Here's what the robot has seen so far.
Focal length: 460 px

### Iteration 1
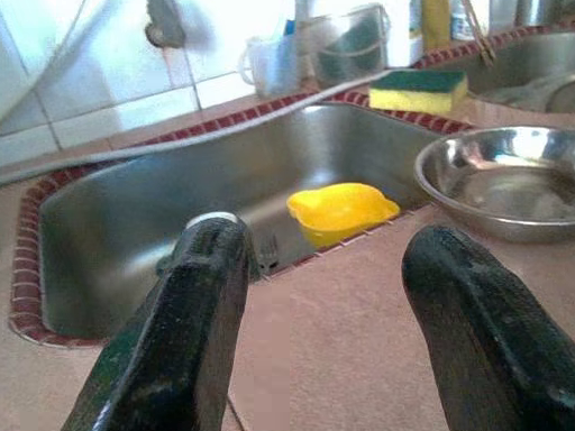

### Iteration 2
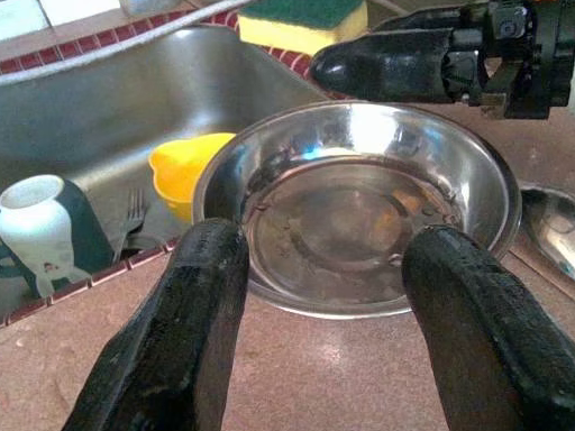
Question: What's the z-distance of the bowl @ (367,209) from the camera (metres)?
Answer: 0.242 m

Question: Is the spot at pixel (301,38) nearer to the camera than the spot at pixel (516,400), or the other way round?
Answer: The spot at pixel (516,400)

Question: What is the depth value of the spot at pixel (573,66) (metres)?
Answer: 0.164 m

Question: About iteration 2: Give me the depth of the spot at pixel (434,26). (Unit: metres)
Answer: 0.189 m

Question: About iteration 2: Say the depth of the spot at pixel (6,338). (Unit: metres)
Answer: 0.207 m

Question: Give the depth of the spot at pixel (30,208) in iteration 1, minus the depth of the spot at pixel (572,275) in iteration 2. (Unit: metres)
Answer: 0.249 m

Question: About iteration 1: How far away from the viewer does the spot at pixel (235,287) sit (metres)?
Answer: 0.089 m

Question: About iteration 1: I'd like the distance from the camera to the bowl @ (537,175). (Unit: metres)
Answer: 0.344 m

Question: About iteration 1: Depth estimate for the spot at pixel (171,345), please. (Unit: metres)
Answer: 0.062 m

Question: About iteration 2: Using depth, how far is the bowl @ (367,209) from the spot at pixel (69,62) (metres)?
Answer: 0.359 m

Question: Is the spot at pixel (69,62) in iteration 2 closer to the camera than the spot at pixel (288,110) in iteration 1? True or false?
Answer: True

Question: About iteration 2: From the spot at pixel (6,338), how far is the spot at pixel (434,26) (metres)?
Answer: 0.234 m

